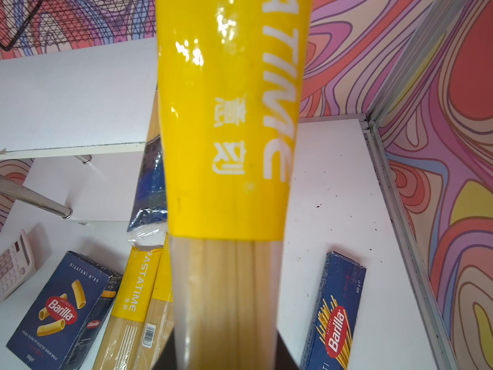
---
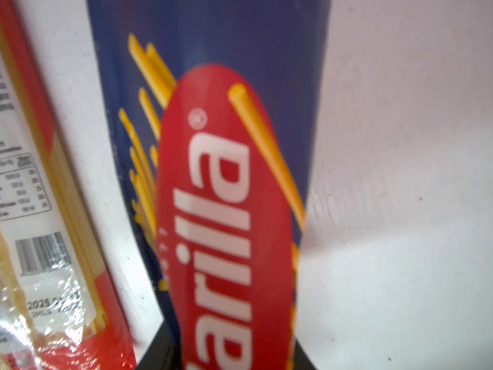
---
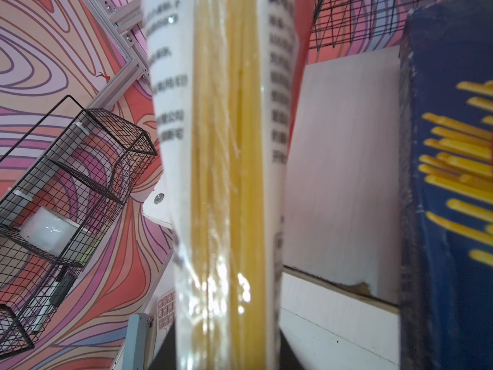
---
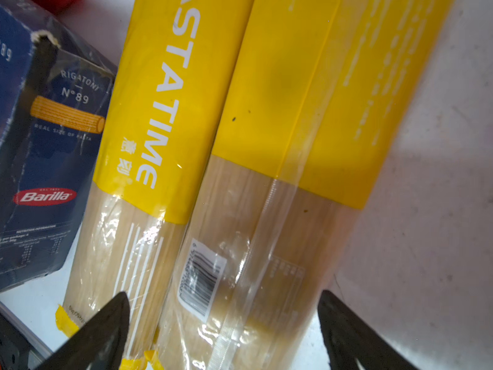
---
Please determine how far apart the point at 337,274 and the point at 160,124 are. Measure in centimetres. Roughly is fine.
13 centimeters.
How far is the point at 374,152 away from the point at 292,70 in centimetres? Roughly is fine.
5 centimeters.
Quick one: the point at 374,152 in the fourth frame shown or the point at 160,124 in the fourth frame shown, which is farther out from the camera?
The point at 160,124 in the fourth frame shown.
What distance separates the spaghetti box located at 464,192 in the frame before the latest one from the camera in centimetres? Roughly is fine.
9 centimeters.
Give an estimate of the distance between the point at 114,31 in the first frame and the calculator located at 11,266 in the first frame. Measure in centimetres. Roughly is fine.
64 centimeters.
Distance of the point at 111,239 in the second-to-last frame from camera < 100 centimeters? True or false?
True.
